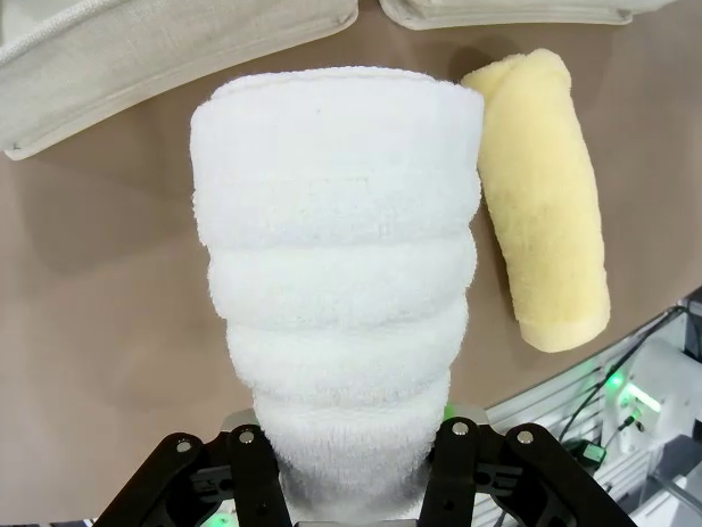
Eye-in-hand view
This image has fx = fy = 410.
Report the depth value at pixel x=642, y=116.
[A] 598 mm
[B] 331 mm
[B]

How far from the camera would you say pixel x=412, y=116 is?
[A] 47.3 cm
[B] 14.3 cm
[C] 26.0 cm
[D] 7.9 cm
[D]

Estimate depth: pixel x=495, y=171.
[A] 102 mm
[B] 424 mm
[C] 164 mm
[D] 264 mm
[D]

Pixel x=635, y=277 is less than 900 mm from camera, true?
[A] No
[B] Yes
[B]

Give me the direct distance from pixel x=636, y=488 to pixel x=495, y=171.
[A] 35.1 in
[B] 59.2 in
[A]

